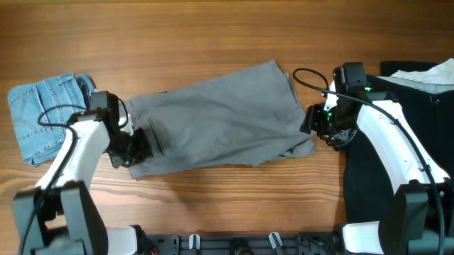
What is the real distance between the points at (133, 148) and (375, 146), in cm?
51.6
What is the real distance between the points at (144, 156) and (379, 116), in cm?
52.5
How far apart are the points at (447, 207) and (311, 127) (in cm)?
32.6
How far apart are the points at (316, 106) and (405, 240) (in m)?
0.382
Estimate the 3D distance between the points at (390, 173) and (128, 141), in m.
0.535
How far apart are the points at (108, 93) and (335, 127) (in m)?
0.507
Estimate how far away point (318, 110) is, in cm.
75.4
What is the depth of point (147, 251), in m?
0.723
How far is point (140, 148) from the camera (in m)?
0.773
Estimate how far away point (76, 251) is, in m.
0.434
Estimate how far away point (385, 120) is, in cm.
52.9
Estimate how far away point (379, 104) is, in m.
0.556
